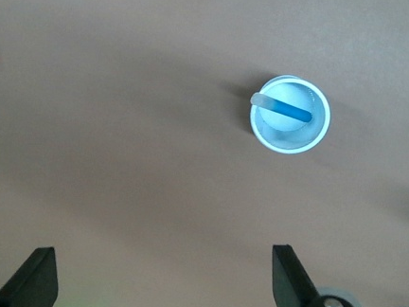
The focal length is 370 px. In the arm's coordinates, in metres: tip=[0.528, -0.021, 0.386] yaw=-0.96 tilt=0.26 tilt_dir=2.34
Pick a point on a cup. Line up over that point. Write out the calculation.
Cup: pixel (307, 134)
Spot straight below the gripper: (247, 117)
Offset right in the image ≈ 0.081 m
Offset up in the image ≈ -0.009 m
Image right, in the arm's axes = (cos(yaw), sin(yaw)) = (cos(-0.96), sin(-0.96)) = (0.574, -0.819)
Image up, in the arm's axes = (-sin(yaw), cos(yaw)) = (0.819, 0.574)
Move = offset right * image right + offset up * image up = 0.081 * (0.574, -0.819) + (-0.009) * (0.819, 0.574) = (0.039, -0.072) m
Target = tip + move = (0.528, -0.021) + (0.039, -0.072) = (0.567, -0.093) m
Length of the move = sqrt(0.039^2 + (-0.072)^2) = 0.082 m
Lined up to begin with (within 0.02 m)? 0.082 >= 0.02, so no
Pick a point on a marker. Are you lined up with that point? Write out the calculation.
Marker: pixel (281, 107)
Spot straight below the gripper: (247, 117)
Offset right in the image ≈ 0.049 m
Offset up in the image ≈ 0.026 m
Image right, in the arm's axes = (cos(yaw), sin(yaw)) = (cos(-0.96), sin(-0.96)) = (0.574, -0.819)
Image up, in the arm's axes = (-sin(yaw), cos(yaw)) = (0.819, 0.574)
Move = offset right * image right + offset up * image up = 0.049 * (0.574, -0.819) + 0.026 * (0.819, 0.574) = (0.049, -0.025) m
Target = tip + move = (0.528, -0.021) + (0.049, -0.025) = (0.577, -0.046) m
Length of the move = sqrt(0.049^2 + (-0.025)^2) = 0.055 m
Lined up (within 0.02 m)? 0.055 >= 0.02, so no
